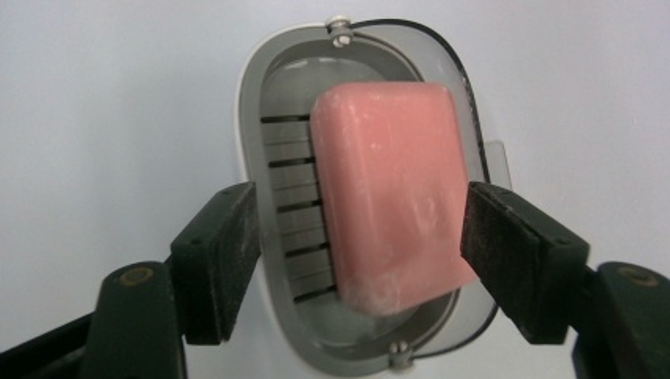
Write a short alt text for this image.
Pink soap in a grey dish between two black gripper fingers.

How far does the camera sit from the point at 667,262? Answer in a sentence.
The point at 667,262 sits about 0.175 meters away.

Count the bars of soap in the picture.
One bar

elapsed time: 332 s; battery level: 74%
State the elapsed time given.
The elapsed time is 332 s.

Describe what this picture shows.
A pink bar of soap rests in an open grey slatted dish with a clear lid, on a pale surface between two dark gripper fingers.

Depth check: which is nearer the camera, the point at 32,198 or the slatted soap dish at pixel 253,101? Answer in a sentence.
That would be the slatted soap dish at pixel 253,101.

